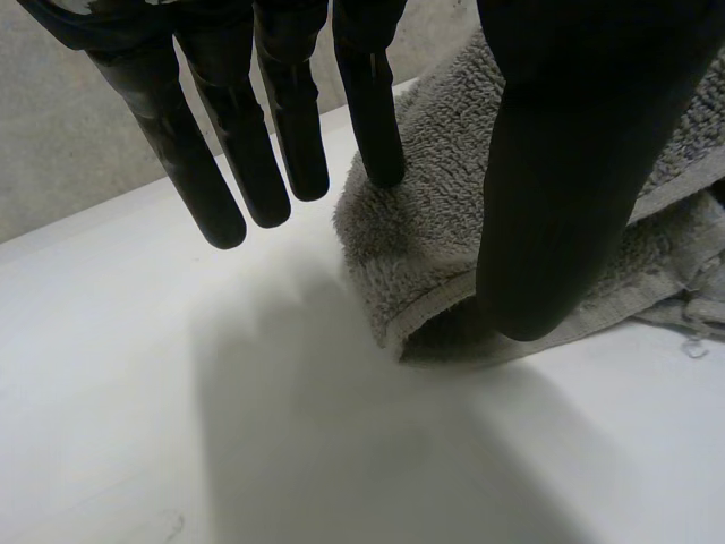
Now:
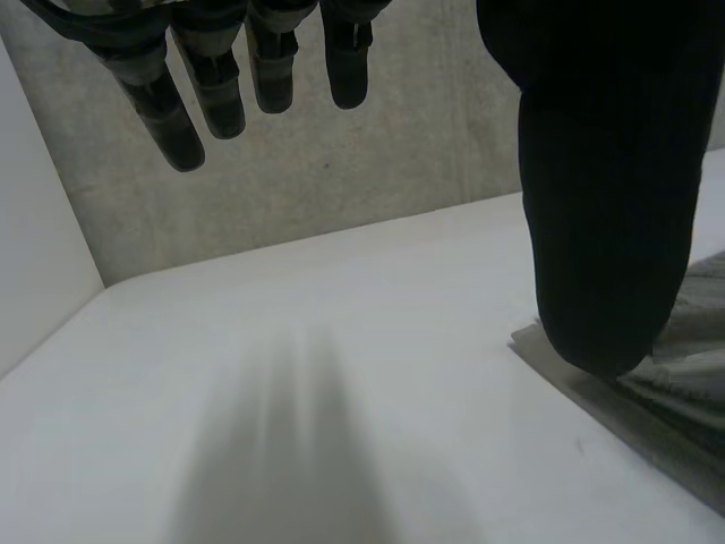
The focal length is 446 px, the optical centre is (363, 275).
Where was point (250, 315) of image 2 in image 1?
[108, 259]
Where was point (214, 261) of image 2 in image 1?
[73, 216]
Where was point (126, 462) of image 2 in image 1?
out of view
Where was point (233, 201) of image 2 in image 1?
[76, 142]
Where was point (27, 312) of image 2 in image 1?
out of view
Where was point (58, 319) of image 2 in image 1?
out of view
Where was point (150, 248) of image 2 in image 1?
out of view
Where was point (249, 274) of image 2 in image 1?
[110, 220]
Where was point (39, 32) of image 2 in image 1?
out of view
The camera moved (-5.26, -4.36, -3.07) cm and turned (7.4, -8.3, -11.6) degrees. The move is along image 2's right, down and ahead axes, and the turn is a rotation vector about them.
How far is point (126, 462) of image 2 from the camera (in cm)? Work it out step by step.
In image 1: out of view, so can't triangulate
Depth ≈ 28.6 cm
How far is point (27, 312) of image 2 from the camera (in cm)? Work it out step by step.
In image 1: out of view, so can't triangulate
Depth ≈ 47.0 cm
